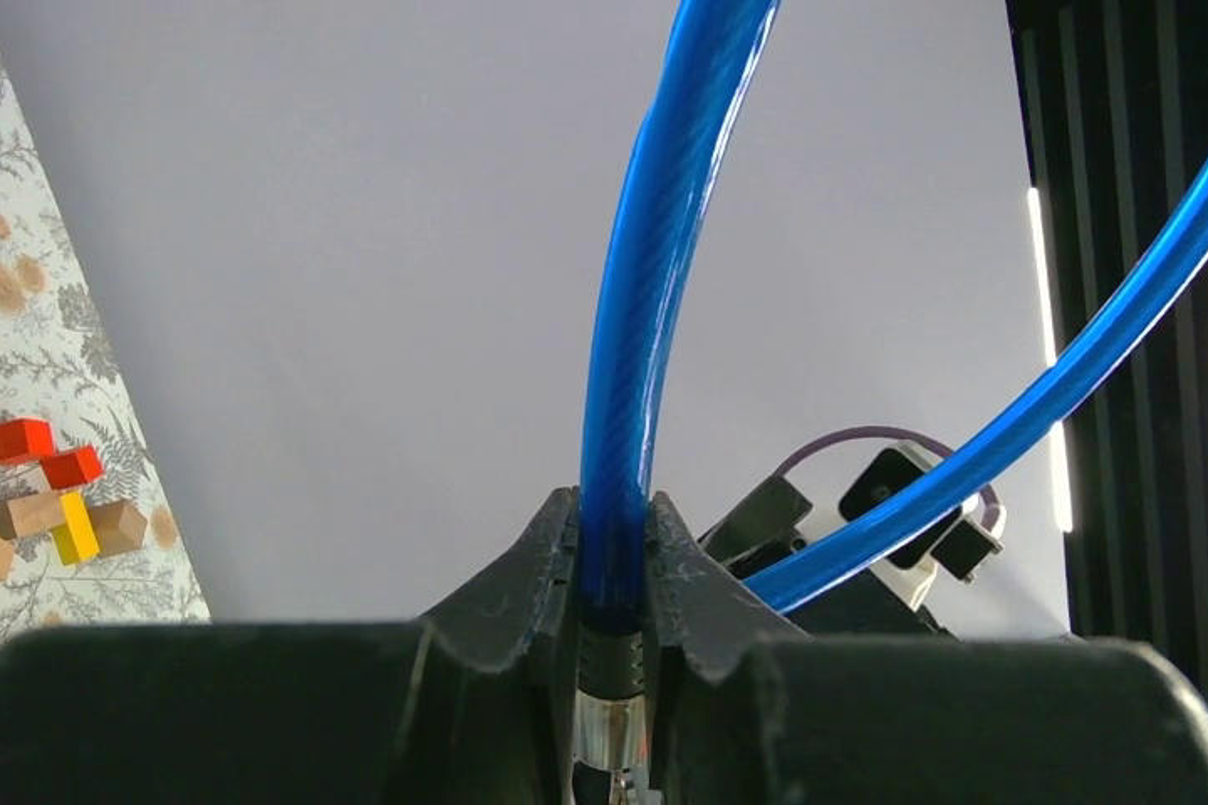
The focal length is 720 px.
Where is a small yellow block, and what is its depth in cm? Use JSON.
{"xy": [74, 537], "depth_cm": 51.6}
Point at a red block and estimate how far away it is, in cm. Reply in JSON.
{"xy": [20, 436], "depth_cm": 47.7}
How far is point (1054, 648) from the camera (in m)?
0.034
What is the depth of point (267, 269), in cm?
68.8
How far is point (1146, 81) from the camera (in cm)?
187.6
